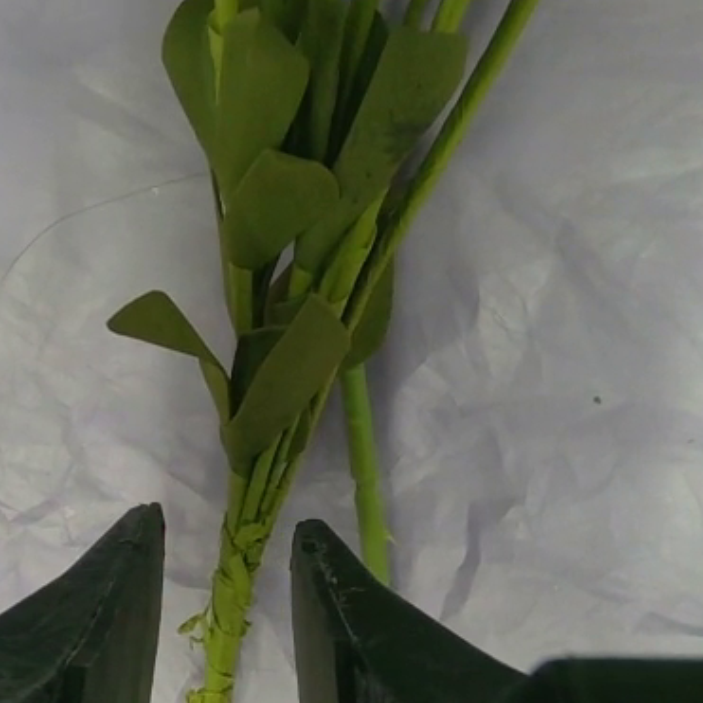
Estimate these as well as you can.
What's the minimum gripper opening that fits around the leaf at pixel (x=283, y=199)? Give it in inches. 0.5
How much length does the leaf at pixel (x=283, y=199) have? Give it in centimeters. 1.9
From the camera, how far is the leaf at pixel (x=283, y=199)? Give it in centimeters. 11.6
